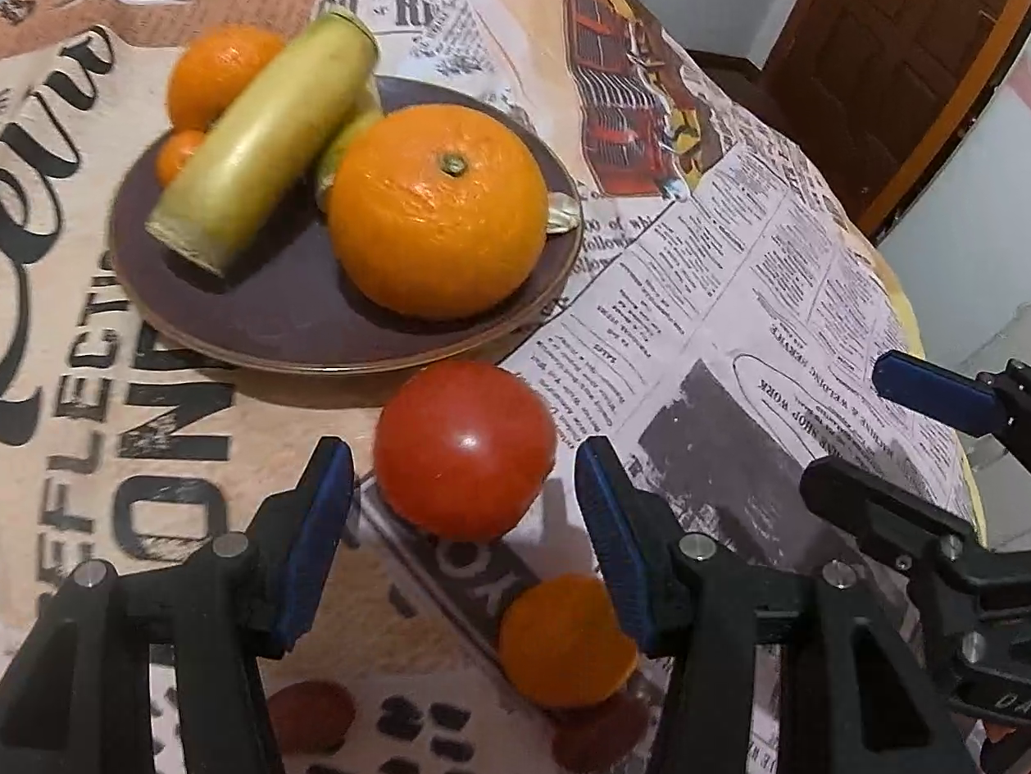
Q: With fingers that open to 3cm, is the red tomato at 463,440 too wide for the gripper to close around it? Yes or no?
A: Yes.
Q: quick one: in the image, would the dark round plate at 285,311 go down or up to get to the red tomato at 463,440?
A: down
Q: Direction check: does moving the dark round plate at 285,311 to the red tomato at 463,440 mean going left or right in the image?
A: right
